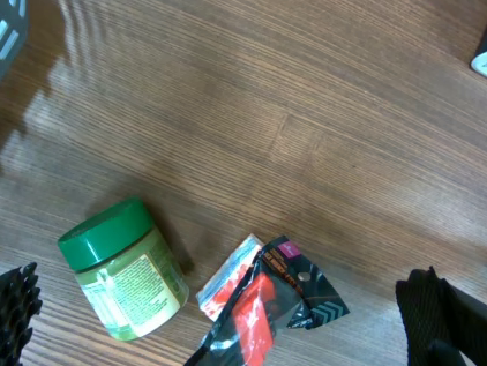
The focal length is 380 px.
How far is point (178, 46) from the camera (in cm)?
30.6
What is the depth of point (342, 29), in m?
0.328
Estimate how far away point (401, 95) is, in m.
0.341
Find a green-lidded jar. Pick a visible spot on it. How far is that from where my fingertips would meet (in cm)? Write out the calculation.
Where the fingertips would meet: pixel (213, 291), depth ≈ 9.5 cm
Green-lidded jar: pixel (118, 255), depth ≈ 24.4 cm
Forward = object depth − fingertip depth = 24.4 − 9.5 = 14.9 cm
Right of the fingertips ≈ -6.4 cm
Down from the fingertips ≈ 2.9 cm
Straight-line distance = √(forward² + right² + down²) = √(14.9² + (-6.4)² + 2.9²) = 16.5 cm
